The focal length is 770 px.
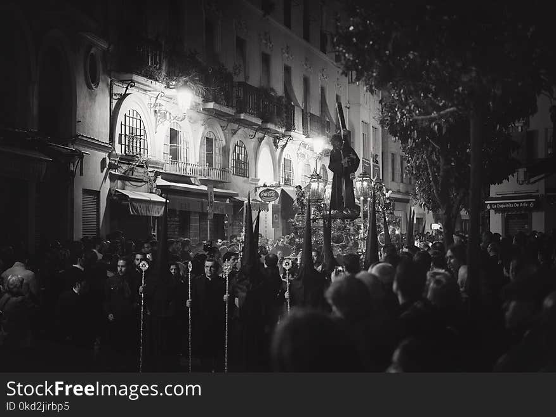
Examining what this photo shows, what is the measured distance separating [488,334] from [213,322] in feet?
18.3

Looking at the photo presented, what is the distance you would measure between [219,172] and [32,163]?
11.2 m

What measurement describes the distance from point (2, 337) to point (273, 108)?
24138 mm

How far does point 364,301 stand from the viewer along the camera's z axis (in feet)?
14.3

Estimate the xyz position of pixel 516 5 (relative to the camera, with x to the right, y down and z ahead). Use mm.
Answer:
(2378, -2021, 7650)

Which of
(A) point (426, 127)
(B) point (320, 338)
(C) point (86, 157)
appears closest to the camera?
(B) point (320, 338)

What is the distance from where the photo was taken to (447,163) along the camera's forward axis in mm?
16997

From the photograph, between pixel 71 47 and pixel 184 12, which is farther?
pixel 184 12

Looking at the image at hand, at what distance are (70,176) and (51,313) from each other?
31.3 ft

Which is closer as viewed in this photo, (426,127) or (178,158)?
(426,127)

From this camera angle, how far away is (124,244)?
16925mm

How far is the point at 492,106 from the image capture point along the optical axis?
29.6ft

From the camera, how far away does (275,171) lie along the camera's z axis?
33.6 metres

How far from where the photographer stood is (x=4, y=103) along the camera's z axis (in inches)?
709

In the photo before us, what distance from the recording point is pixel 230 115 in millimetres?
28533

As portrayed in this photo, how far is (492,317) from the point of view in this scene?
6.30 metres

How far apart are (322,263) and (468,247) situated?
506cm

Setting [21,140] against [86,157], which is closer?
[21,140]

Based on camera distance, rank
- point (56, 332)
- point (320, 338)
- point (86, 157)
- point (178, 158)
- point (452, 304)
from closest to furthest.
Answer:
point (320, 338) < point (452, 304) < point (56, 332) < point (86, 157) < point (178, 158)

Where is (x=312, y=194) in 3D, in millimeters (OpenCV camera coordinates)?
(897, -362, 19937)

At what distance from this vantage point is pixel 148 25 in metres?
24.4

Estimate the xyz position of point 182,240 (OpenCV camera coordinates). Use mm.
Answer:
(-2371, 788, 19096)

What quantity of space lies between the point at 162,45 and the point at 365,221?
9.68 meters
